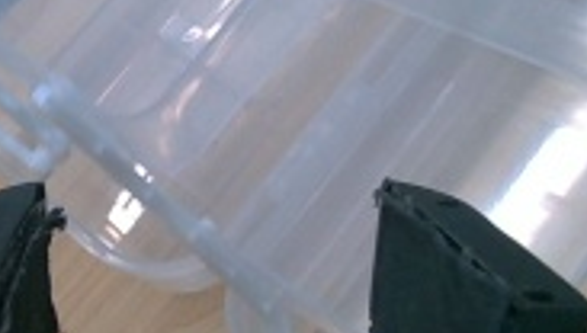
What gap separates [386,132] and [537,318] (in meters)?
0.278

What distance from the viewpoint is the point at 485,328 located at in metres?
0.082

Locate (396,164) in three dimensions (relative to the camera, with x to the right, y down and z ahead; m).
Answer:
(0.046, 0.000, 0.344)

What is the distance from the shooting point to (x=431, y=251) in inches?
3.67

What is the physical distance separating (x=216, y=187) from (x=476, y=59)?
13.9cm

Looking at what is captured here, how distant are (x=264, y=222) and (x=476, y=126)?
0.348 feet

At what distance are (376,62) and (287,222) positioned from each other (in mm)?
97

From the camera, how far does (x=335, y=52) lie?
14.88 inches

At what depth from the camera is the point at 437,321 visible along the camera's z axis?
9.2 cm

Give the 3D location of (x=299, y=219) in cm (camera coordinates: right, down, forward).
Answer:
(0.2, 2.5, 33.7)

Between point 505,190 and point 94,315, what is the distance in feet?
0.647

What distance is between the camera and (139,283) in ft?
1.102

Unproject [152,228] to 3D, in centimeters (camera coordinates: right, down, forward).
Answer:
(-7.1, 3.2, 34.6)

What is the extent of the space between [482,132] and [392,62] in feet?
0.190

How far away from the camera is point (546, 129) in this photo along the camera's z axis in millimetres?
339

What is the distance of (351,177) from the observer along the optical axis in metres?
0.343

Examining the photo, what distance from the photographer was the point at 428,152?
344 millimetres

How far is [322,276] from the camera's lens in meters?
0.322
